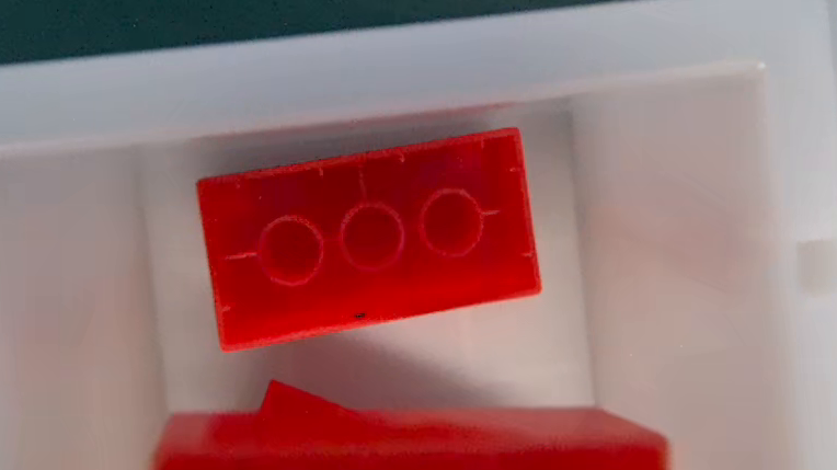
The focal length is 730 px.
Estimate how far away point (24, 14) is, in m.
0.162
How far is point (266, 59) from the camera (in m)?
0.093
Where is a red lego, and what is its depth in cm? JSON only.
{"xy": [385, 236], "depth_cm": 14.0}
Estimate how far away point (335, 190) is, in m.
0.140
